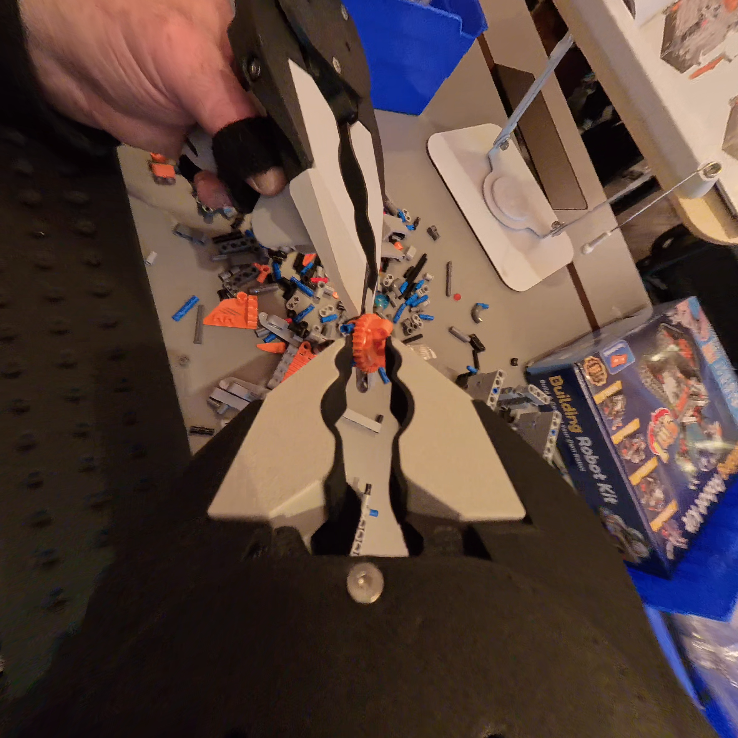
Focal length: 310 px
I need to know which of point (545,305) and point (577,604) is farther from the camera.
point (545,305)
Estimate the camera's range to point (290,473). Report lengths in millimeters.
~71 mm
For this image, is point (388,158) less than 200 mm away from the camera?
no
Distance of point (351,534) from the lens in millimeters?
~240 mm
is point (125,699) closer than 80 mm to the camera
yes
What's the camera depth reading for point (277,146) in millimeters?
~134 mm
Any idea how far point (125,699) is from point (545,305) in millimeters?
~466 mm
